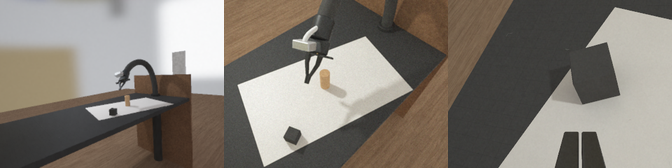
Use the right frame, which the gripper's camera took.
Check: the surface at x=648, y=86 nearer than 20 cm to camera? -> no
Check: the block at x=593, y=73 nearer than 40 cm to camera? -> yes
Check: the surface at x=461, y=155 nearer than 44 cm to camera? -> yes
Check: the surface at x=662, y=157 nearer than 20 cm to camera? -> no
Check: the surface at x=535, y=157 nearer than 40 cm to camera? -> yes
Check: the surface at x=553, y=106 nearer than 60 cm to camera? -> yes
